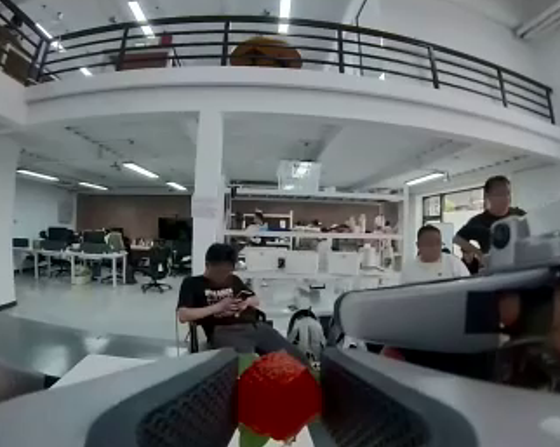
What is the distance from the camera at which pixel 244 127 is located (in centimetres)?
359.1

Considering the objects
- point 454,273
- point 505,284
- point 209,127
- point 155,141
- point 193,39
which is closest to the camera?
point 505,284

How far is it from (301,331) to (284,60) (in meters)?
2.928

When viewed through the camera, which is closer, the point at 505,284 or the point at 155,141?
the point at 505,284

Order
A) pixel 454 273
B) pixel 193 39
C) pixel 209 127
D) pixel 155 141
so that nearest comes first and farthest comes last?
pixel 454 273 < pixel 209 127 < pixel 193 39 < pixel 155 141

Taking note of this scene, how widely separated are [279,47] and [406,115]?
1688 millimetres

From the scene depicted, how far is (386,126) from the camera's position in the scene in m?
2.689

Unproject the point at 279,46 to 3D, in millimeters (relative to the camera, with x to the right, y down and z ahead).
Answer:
(-15, -2111, 2776)

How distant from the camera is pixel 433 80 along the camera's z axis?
2881 mm

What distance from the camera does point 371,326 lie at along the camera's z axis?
0.123m

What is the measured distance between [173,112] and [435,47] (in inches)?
137.90

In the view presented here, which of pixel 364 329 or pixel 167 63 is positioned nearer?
pixel 364 329

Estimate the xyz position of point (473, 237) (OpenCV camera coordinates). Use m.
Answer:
(1.594, 0.114, 1.868)

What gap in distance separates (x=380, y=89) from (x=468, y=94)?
1.726 metres

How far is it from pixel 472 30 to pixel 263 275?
4.958m

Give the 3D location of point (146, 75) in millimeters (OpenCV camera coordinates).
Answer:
(-1373, -1527, 2341)

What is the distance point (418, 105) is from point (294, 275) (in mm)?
2367

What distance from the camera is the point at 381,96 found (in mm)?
2575

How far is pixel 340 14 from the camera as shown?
462.6 centimetres

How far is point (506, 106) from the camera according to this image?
2.989 m

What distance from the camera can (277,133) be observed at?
378.3 centimetres

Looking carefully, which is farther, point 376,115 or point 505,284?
point 376,115

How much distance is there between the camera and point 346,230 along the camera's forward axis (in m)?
2.705
